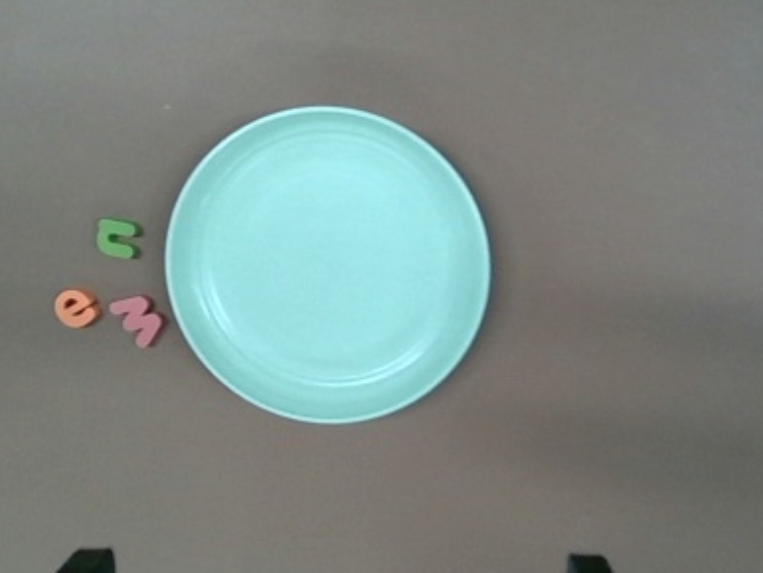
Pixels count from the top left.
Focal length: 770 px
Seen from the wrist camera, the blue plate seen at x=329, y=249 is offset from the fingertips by 3.0 cm to the left.
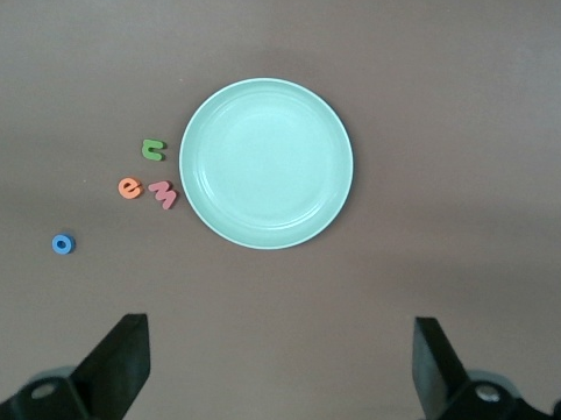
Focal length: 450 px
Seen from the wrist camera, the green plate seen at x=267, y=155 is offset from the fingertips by 4.2 cm to the left.
